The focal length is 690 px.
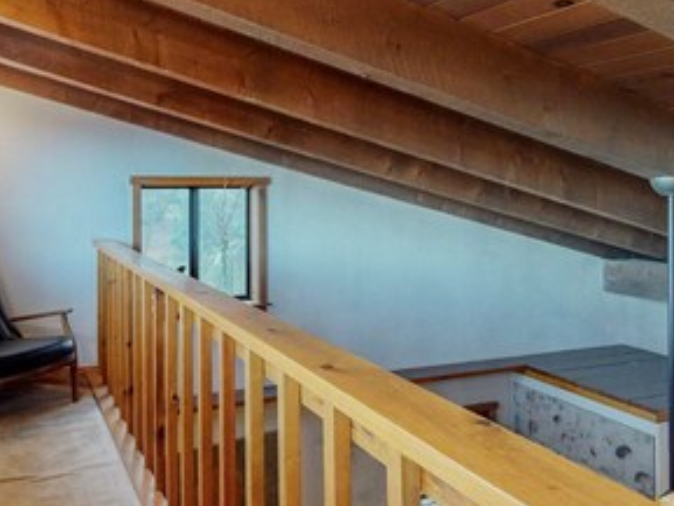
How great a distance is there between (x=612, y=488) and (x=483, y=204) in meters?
4.03

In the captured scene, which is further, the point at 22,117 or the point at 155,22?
the point at 22,117

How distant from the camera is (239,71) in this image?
2.82 metres

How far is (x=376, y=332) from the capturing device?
605 centimetres

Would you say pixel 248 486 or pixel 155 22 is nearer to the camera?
pixel 248 486

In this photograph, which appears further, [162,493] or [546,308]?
[546,308]

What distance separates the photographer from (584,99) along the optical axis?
8.64 feet

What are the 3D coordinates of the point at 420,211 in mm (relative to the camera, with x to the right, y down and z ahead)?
(686, -385, 6071)

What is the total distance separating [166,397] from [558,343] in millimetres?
5290

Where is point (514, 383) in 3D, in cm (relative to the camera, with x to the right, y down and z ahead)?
(153, 114, 661)

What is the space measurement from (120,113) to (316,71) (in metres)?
2.31

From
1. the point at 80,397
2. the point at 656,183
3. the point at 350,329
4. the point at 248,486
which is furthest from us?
the point at 350,329

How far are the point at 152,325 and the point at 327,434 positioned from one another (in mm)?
1470

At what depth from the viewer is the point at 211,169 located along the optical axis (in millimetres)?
5224

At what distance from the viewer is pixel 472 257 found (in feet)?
21.0

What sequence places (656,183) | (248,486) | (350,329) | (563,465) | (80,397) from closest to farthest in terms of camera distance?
(563,465) < (248,486) < (656,183) < (80,397) < (350,329)

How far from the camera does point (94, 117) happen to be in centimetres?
476

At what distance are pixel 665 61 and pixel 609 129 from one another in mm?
376

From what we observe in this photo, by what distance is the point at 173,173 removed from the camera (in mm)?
5088

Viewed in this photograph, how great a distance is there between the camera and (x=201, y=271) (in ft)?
17.6

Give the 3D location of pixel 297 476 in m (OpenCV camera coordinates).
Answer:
(-0.09, 0.42, 1.36)

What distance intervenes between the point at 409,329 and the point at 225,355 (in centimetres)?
461

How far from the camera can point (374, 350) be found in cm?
604
